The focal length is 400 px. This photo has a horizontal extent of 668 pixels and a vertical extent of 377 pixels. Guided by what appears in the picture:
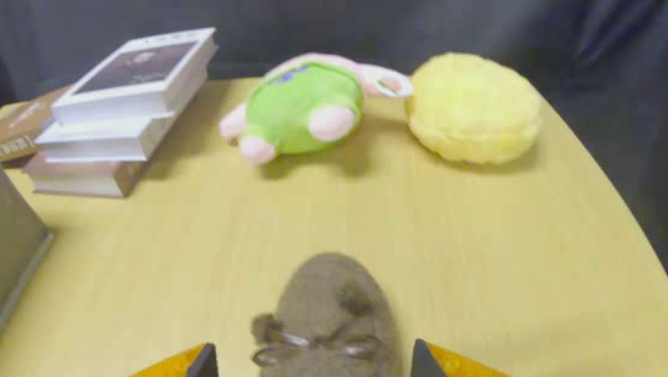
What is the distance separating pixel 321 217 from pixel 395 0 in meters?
0.550

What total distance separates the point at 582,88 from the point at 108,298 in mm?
936

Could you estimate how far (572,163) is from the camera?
47.9 cm

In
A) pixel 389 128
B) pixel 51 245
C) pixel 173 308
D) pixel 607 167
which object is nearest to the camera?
pixel 173 308

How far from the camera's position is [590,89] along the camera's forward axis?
0.724 meters

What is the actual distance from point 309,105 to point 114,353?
0.335m

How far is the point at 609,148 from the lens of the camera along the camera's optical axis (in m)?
0.787

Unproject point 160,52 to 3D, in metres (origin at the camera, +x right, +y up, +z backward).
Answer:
(-0.267, 0.245, -0.549)

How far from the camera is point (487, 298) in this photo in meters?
0.318

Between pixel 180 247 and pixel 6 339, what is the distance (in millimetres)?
223

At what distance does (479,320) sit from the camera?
30.0 centimetres

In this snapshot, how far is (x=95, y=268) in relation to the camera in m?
0.348

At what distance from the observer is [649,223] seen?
2.441 ft

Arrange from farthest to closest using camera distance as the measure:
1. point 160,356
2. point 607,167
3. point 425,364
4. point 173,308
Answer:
point 607,167
point 173,308
point 160,356
point 425,364

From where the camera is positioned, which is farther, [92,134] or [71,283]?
[92,134]

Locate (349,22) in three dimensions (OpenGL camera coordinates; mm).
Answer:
(33, 381, -736)

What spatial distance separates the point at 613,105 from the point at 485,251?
0.677 m

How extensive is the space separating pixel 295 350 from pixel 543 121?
557 millimetres

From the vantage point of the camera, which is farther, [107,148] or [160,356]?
[107,148]

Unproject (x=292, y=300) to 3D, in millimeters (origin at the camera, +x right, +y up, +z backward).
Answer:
(-28, -87, -260)

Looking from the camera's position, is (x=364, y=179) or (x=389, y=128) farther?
(x=389, y=128)

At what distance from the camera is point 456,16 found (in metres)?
0.688

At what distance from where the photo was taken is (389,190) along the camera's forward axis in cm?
44.1
